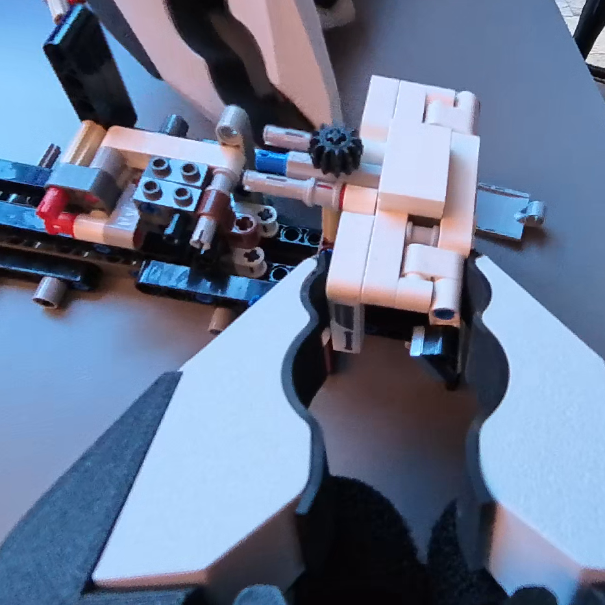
Going by depth from the camera, is the black gear seen at 334,150 the nearer one relative to the loose black brick seen at 87,65? Answer yes or no. -> Yes
From where this photo was taken, how far away is the white block seen at 414,207? Tell me briefly. -> Approximately 4.8 inches.
Please tell me the depth of pixel 521,296 as seen from the camera. Tell me briefly. -> 4.3 inches from the camera.
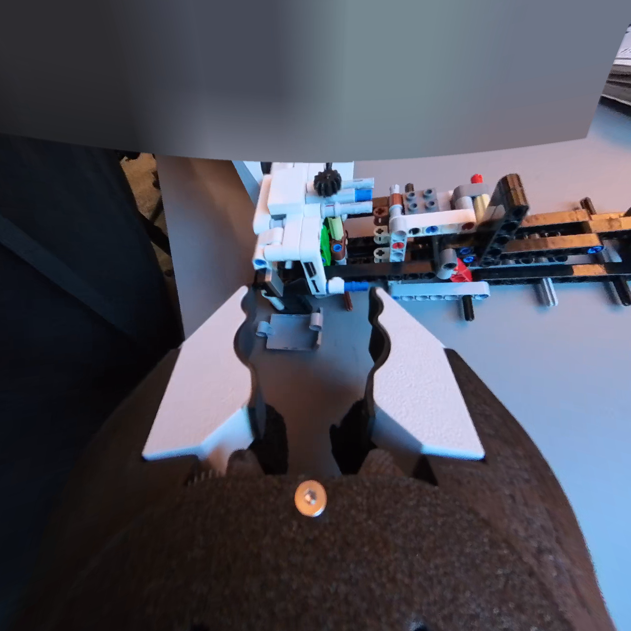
From where this photo was taken, how far away is the white block seen at 287,204? Tell me briefly. -> Approximately 4.9 inches.
Please tell me the depth of pixel 32,349 as seen from the camera. Tell me briefly. -> 5.5 inches from the camera.
